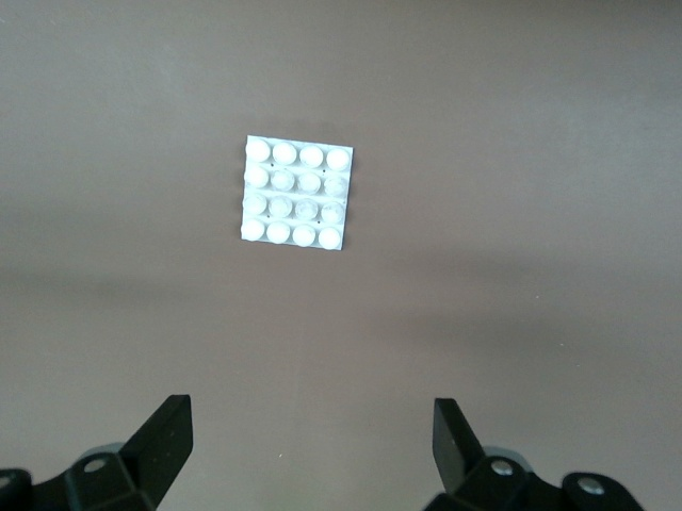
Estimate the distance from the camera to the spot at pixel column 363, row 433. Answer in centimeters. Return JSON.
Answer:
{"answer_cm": 59.2}
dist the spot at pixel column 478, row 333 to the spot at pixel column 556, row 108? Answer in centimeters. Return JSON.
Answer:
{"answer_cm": 29.9}
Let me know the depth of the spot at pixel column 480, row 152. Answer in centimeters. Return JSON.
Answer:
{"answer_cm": 50.2}
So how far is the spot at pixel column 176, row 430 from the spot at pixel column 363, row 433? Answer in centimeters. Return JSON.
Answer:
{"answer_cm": 50.3}
